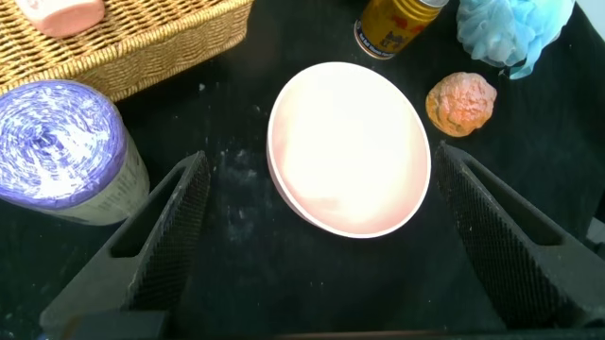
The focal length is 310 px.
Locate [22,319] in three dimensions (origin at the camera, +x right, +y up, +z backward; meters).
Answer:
(-0.186, -0.103, -0.206)

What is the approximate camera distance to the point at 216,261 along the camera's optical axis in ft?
0.846

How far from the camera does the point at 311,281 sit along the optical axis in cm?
28.1

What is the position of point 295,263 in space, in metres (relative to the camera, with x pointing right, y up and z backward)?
(-0.001, -0.087, -0.280)

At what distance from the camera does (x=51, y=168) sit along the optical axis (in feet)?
0.451

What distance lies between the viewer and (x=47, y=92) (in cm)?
14.4

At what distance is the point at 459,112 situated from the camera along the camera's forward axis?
0.353m

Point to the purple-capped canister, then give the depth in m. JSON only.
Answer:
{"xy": [61, 151], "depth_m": 0.141}

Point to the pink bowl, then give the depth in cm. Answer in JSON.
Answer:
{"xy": [350, 146], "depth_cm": 31.1}

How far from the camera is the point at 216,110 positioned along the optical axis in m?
0.290

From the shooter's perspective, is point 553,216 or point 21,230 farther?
point 553,216

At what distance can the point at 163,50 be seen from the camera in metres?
0.237

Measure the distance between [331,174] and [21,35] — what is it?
284 millimetres

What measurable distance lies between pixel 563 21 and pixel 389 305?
40.9 cm

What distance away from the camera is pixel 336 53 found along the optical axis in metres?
0.355

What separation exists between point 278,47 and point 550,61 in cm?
47.7

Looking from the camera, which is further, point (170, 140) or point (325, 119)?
point (325, 119)

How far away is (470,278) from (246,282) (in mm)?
255

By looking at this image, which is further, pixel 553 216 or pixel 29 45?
pixel 553 216
